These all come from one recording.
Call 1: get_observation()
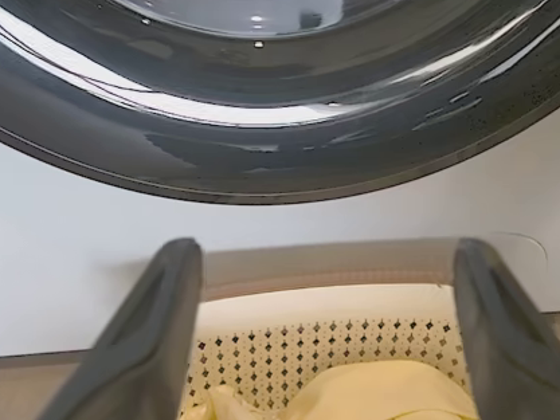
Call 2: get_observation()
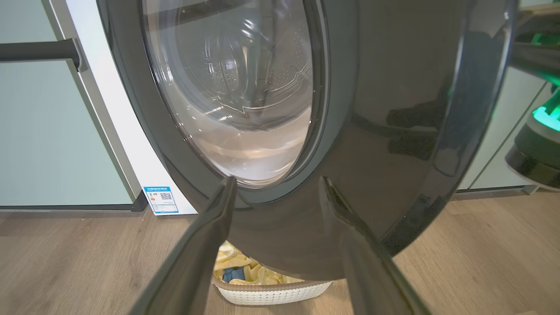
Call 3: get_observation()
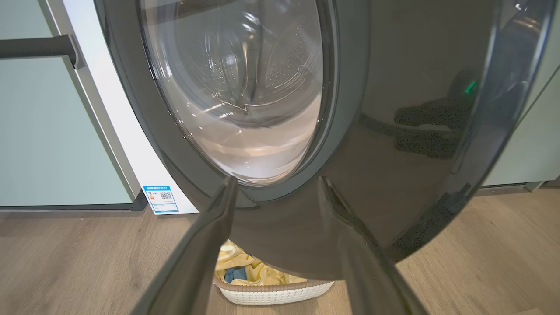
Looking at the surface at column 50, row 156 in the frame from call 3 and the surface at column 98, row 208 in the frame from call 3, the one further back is the surface at column 98, row 208 in the frame from call 3.
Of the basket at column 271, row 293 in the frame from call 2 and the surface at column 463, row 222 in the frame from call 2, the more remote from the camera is the surface at column 463, row 222 in the frame from call 2.
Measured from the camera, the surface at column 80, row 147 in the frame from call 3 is eighteen inches away.
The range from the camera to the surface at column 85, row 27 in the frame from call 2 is thirteen inches.
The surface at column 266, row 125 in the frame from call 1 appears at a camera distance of fifteen inches.
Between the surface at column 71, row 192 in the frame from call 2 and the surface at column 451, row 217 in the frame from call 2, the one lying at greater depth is the surface at column 451, row 217 in the frame from call 2.
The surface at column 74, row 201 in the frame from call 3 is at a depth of twenty-two inches.
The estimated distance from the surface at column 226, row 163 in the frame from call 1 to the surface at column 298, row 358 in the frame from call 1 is eight inches.
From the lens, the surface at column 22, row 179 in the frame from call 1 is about eighteen inches away.
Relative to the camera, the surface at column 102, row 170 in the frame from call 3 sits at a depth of twenty inches.
